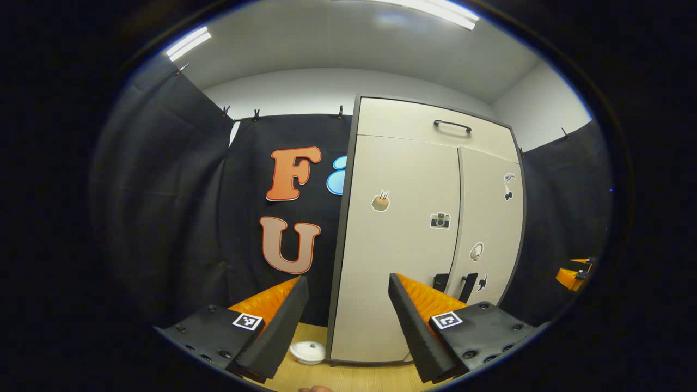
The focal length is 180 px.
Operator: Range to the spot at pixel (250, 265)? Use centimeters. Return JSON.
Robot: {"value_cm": 77.3}
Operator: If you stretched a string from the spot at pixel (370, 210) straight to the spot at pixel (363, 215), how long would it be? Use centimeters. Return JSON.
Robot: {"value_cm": 1.7}
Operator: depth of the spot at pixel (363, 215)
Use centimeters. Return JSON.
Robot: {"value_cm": 36.6}
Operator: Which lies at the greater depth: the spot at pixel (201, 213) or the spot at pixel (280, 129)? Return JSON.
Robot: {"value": "spot at pixel (280, 129)"}
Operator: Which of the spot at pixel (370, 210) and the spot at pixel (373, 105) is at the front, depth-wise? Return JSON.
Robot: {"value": "spot at pixel (370, 210)"}
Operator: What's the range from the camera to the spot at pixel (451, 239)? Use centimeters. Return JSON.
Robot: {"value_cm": 34.4}
